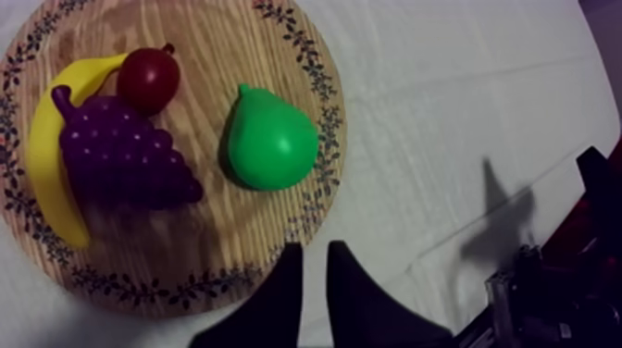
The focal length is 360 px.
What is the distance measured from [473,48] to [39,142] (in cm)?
51.9

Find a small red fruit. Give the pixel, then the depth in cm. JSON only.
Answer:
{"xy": [148, 78], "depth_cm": 23.0}

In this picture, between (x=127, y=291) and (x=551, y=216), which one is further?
(x=551, y=216)

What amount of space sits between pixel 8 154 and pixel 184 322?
209 mm

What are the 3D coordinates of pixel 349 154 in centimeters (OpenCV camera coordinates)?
(3.8, -2.2, 35.0)

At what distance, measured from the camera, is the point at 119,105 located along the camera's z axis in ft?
0.713

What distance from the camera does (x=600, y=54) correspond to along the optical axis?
0.705 m

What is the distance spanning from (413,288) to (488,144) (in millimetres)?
219

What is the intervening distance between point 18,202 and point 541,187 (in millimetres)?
659

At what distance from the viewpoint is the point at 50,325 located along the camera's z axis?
226 millimetres

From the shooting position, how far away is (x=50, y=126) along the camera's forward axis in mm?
208

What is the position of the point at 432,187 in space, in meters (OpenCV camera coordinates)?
(0.138, 0.012, 0.390)

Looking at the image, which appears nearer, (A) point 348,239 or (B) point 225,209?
(B) point 225,209

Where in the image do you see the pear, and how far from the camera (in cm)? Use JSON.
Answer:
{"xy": [271, 140], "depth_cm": 24.9}

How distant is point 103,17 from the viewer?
0.257m

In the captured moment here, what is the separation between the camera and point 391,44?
388 mm

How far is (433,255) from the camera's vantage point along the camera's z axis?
0.382 m

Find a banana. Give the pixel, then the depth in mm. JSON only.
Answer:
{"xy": [43, 157], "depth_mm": 204}

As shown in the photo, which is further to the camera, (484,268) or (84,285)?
(484,268)

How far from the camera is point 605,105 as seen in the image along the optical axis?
0.664 m
